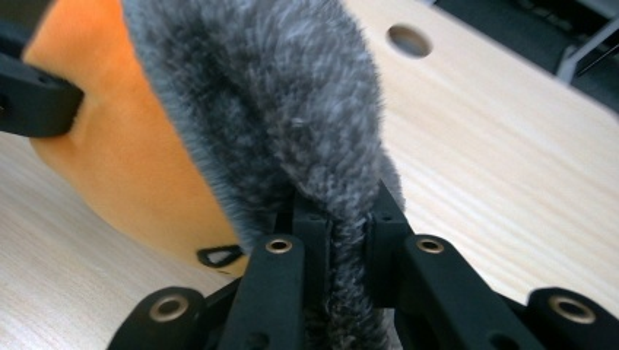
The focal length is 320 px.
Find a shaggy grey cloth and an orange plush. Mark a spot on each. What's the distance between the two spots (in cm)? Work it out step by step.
Shaggy grey cloth: at (259, 66), depth ≈ 7.2 cm
Orange plush: at (118, 156), depth ≈ 11.6 cm
Difference across the image ≈ 6.1 cm
Depth difference = 11.6 - 7.2 = 4.4 cm
Straight-line distance = √(difference across the image² + depth difference²) = √(6.1² + 4.4²) = 7.5 cm
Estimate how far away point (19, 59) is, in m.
0.100
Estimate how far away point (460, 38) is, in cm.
35.8
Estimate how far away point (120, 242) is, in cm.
17.7
